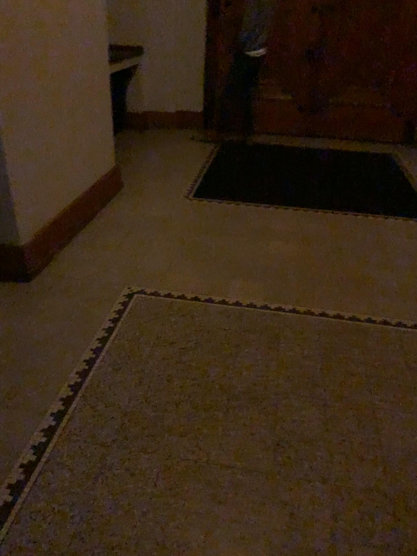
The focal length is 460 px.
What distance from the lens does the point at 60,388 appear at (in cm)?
193

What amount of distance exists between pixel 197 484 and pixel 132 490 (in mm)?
221

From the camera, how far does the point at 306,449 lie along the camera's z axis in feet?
5.67

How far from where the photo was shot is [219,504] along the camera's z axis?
152cm

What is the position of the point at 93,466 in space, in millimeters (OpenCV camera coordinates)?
(-403, 687, 1619)

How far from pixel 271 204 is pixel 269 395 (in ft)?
7.37

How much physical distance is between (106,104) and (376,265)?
2407mm

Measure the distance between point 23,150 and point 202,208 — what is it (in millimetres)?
1576

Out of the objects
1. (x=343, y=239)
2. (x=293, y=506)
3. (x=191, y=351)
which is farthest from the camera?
(x=343, y=239)

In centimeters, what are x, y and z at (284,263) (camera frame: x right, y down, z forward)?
(50, -6, 301)

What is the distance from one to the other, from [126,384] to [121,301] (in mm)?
639

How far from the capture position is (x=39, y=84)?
2580 mm

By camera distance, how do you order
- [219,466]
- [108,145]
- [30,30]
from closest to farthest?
[219,466], [30,30], [108,145]

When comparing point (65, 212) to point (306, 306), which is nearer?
point (306, 306)

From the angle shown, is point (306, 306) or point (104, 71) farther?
point (104, 71)

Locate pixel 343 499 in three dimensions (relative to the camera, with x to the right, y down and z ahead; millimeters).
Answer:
(459, 772, 1557)

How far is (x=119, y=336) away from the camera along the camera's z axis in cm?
227

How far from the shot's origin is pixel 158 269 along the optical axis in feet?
9.39

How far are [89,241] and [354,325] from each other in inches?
71.0

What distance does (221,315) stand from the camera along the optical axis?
2463mm

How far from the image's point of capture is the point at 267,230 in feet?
11.3

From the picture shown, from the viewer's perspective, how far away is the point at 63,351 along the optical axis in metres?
2.14

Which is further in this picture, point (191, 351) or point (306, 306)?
point (306, 306)
